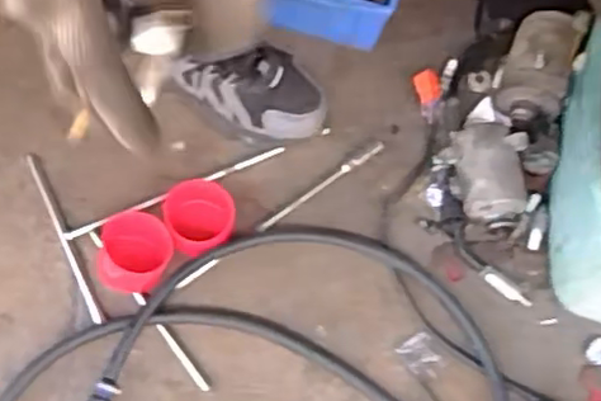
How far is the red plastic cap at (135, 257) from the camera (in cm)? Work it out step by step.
Endpoints: (135, 210), (135, 294)
Real size ≈ 8.2 cm
Size in the image = 294 - 210 = 84 px
Focal length ≈ 780 px
Distance from the camera = focal length * real size / size in the image = 780 * 8.2 / 84 = 76.1 cm
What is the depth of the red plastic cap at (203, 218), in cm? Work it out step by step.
Endpoints: (196, 178), (196, 257)
Real size ≈ 7.9 cm
Size in the image = 257 - 178 = 79 px
Distance from the camera = focal length * real size / size in the image = 780 * 7.9 / 79 = 78.0 cm
